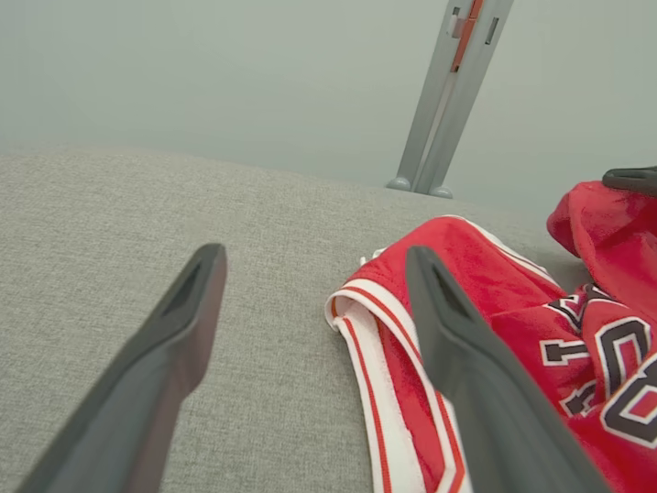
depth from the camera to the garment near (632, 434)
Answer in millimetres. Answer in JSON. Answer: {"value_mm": 190}
